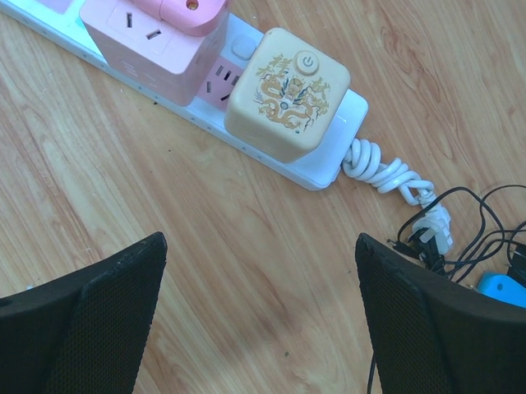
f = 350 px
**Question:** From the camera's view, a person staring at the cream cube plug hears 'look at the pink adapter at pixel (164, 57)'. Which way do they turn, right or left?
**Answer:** left

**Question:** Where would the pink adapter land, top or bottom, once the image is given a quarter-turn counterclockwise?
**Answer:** bottom

